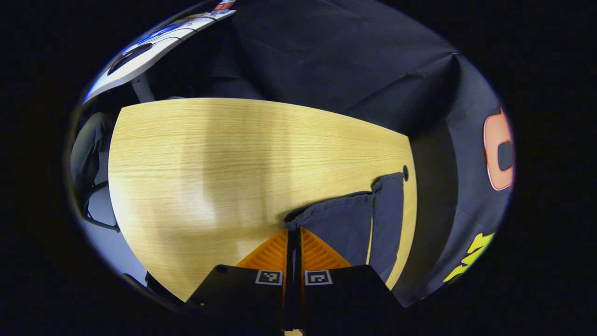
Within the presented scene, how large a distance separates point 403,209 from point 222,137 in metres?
0.476

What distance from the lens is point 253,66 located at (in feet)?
1.595

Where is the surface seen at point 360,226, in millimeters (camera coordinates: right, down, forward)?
(110, 112, 228)

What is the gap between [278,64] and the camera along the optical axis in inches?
17.96

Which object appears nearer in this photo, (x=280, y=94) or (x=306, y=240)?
(x=306, y=240)

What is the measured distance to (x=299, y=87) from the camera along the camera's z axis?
21.63 inches

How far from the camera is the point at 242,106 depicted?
0.162 meters

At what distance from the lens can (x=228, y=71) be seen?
1.720ft

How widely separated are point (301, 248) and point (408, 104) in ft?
2.178

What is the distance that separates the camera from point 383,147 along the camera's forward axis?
1.039ft

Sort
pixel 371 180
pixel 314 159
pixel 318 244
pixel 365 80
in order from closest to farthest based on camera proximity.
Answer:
pixel 318 244 → pixel 314 159 → pixel 371 180 → pixel 365 80

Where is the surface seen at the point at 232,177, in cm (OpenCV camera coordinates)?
(-6.9, 0.9, 14.6)

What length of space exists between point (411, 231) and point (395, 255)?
0.147 meters

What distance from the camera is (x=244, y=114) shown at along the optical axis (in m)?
0.162

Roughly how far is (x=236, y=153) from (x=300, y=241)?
0.395ft

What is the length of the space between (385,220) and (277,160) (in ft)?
0.953

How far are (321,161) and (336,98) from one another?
50.0cm

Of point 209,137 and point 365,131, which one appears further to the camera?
point 365,131

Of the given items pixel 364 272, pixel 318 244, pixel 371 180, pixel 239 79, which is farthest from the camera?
pixel 239 79

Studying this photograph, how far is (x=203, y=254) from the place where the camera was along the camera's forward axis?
11.2 centimetres

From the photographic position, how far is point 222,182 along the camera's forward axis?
14.0cm

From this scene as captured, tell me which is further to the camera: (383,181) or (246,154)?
(383,181)

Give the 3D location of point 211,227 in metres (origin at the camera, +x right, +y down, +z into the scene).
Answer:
(-0.089, 0.067, 0.125)
